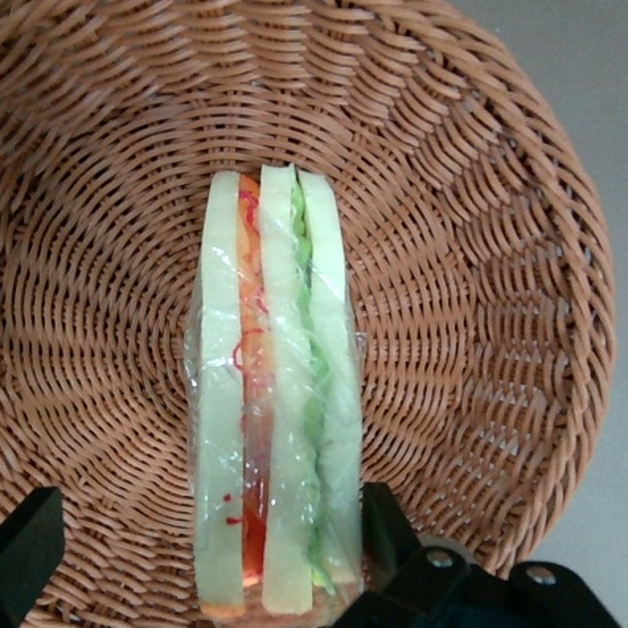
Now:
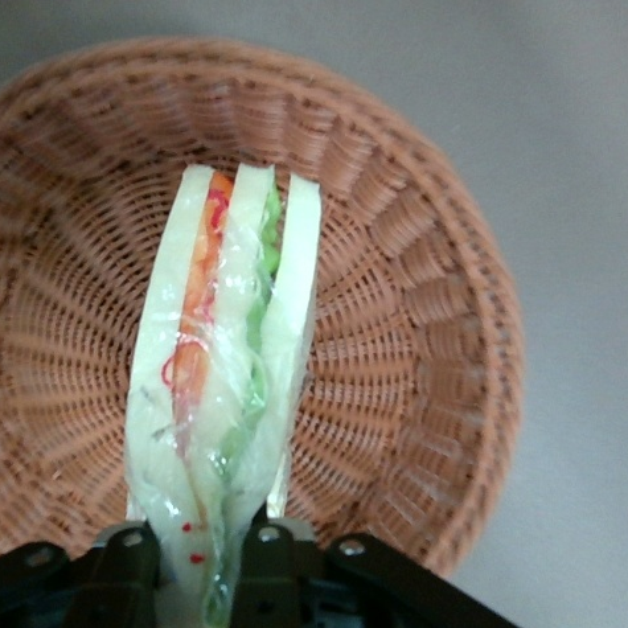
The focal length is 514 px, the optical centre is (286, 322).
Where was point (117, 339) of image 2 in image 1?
[133, 319]
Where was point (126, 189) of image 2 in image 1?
[123, 143]
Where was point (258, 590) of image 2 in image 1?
on the gripper
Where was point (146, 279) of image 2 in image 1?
[159, 247]
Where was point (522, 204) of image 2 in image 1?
[577, 114]
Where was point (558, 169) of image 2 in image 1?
[615, 68]
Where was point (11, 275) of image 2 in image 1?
[0, 260]
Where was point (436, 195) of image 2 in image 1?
[503, 99]
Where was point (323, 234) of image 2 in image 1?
[359, 171]
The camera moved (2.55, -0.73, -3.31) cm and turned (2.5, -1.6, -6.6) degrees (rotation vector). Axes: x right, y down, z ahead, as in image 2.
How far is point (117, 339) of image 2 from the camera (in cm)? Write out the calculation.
Match in image 1: (133, 319)
Lens distortion: small
Corrected for the turn = (133, 319) rotated by (-2.5, 1.6, 6.6) degrees = (149, 325)
Shift in x = 149 - 117 = 32 px
Pixels from centre = 149 - 286 = -137 px
Depth = (focal length * move right - pixels from centre * move ahead) / shift = (514 * 2.55 - (-137) * (-3.31)) / 32 = (1310.7 - 453.47) / 32 = 857.23 / 32 = 26.8 cm
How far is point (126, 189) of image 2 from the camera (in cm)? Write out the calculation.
Match in image 1: (123, 143)
Lens distortion: small
Corrected for the turn = (123, 143) rotated by (-2.5, 1.6, 6.6) degrees = (161, 153)
Shift in y = 153 - 189 = -36 px
Pixels from centre = 153 - 322 = -169 px
Depth = (focal length * move down - pixels from centre * move ahead) / shift = (514 * (-0.73) - (-169) * (-3.31)) / (-36) = (-375.22 - 559.39) / (-36) = -934.61 / (-36) = 26.0 cm
